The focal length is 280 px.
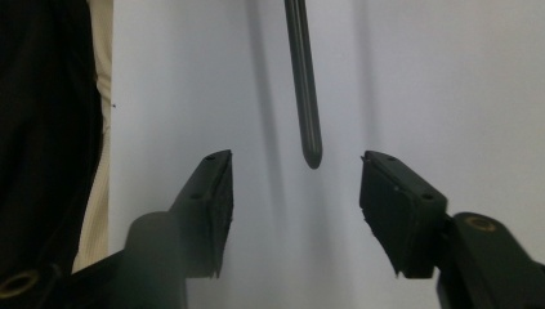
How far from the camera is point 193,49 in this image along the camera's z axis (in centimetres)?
16.7

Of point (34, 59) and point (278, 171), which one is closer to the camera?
point (278, 171)

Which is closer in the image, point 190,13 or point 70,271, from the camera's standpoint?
point 190,13

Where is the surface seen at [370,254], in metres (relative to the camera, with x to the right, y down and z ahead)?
(0.054, 0.055, 0.153)

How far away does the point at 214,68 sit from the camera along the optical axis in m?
0.165

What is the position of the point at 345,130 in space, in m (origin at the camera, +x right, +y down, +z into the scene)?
(0.042, -0.013, 0.158)

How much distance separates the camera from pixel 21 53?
21.4 centimetres

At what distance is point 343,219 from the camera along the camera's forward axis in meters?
0.155

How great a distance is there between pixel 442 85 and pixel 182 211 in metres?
0.156

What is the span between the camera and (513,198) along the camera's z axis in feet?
0.491

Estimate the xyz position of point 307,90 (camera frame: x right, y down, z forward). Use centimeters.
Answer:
(1.2, -2.2, 9.4)

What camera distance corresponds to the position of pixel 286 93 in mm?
162

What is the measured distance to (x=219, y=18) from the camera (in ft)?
0.549

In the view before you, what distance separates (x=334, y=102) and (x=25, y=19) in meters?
0.262

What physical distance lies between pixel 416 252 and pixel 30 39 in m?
0.299

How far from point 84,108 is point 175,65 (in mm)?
131

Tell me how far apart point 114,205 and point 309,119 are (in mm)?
131

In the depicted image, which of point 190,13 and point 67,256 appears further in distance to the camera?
point 67,256

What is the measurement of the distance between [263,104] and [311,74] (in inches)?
2.72

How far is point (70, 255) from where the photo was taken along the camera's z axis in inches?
9.09

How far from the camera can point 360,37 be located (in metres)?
0.161
